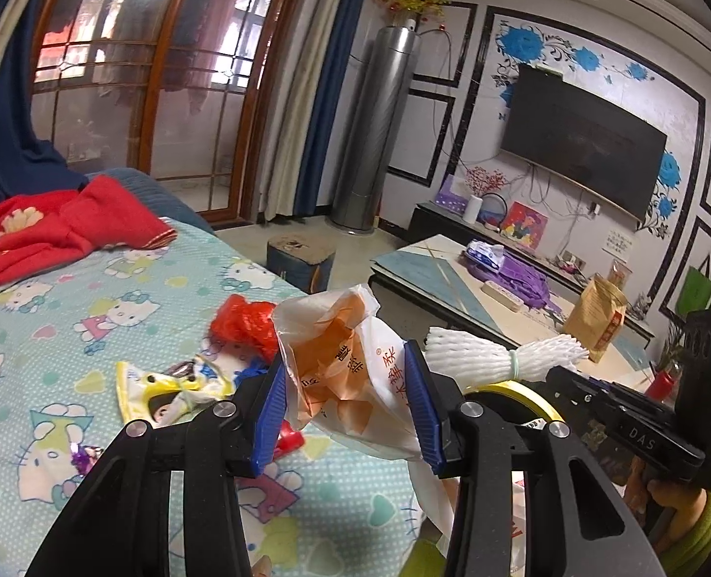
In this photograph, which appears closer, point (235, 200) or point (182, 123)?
point (182, 123)

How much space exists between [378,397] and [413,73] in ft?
9.171

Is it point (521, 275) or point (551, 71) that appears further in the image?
point (551, 71)

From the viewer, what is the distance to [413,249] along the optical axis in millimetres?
1216

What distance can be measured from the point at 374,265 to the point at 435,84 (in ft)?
6.671

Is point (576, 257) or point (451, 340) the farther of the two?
point (576, 257)

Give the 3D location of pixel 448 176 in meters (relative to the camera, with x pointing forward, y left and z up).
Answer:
(2.258, -0.760, 0.897)

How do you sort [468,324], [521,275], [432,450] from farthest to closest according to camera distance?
[521,275], [468,324], [432,450]

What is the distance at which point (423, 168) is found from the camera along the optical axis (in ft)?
7.777

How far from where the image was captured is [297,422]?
11.8 cm

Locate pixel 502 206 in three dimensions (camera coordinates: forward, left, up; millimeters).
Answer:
(2065, -1126, 618)

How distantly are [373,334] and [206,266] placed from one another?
1.387ft

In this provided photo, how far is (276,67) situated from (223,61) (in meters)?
0.392

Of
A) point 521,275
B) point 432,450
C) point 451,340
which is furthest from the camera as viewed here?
point 521,275

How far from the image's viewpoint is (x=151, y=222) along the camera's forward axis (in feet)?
1.406

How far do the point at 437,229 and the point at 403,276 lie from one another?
1.195 m

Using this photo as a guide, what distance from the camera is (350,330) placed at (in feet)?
0.365

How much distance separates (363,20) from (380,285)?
232.1cm

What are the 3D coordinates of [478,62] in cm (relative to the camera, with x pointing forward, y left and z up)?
(179.8, -101.7, 181.0)

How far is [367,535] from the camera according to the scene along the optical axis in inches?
6.91

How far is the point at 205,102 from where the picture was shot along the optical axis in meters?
1.500

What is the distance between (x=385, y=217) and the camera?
2.711 meters

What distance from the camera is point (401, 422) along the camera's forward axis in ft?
0.372
